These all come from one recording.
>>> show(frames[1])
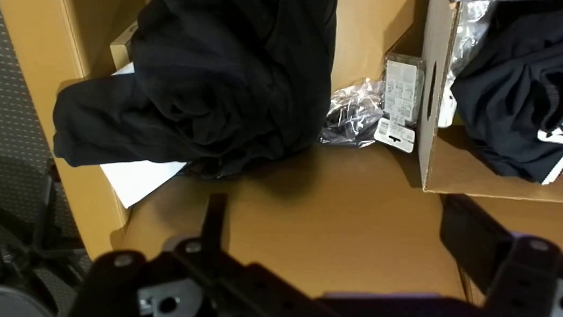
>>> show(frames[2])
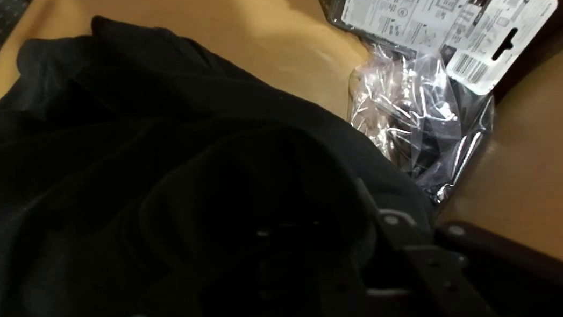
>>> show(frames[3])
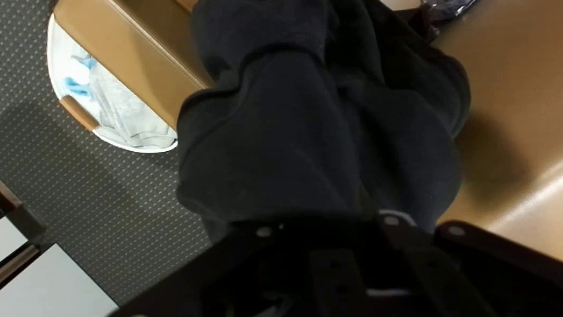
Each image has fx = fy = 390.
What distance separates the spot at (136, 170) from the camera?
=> Somewhere near 144.3 cm.
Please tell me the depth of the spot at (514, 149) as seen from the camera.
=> The spot at (514, 149) sits about 50.6 cm away.
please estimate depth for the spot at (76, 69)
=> About 97.5 cm from the camera.
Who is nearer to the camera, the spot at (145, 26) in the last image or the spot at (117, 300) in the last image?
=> The spot at (145, 26) in the last image sits closer.
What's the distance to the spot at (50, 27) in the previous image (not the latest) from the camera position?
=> The spot at (50, 27) in the previous image (not the latest) sits about 41.9 cm away.
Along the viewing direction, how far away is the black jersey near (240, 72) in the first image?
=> Close to 61.3 cm.
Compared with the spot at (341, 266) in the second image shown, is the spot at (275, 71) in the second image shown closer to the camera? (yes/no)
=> no
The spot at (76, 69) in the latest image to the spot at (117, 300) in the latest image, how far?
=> I'd say 112.6 cm.
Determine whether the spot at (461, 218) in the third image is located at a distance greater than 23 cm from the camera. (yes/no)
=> yes
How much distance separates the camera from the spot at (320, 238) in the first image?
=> Around 67.8 cm.
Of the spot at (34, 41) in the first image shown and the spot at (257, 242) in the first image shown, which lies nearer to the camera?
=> The spot at (34, 41) in the first image shown, by the look of it.
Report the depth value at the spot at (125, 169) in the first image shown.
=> Close to 64.8 cm.
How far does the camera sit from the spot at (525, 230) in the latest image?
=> I'd say 49.5 cm.
